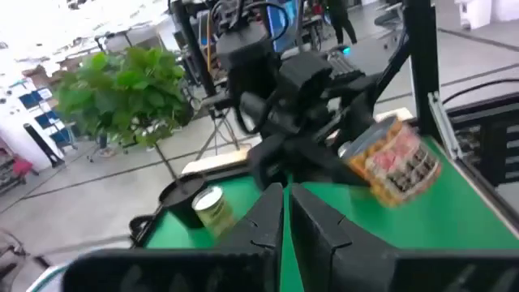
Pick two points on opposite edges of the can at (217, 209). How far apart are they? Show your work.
Actual size: about 6.2 cm
Edges: (201, 220), (227, 203)
Size in the image = sqrt((227 - 201)^2 + (220 - 203)^2) = 31 px
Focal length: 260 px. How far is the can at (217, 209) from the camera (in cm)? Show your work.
Depth = focal length * actual size / size in the image = 260 * 6.2 / 31 = 52.0 cm
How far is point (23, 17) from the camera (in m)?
4.440
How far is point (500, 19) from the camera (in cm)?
374.1
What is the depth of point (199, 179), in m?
0.669
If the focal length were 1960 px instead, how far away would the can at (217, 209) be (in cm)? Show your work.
Depth = focal length * actual size / size in the image = 1960 * 6.2 / 31 = 392.0 cm
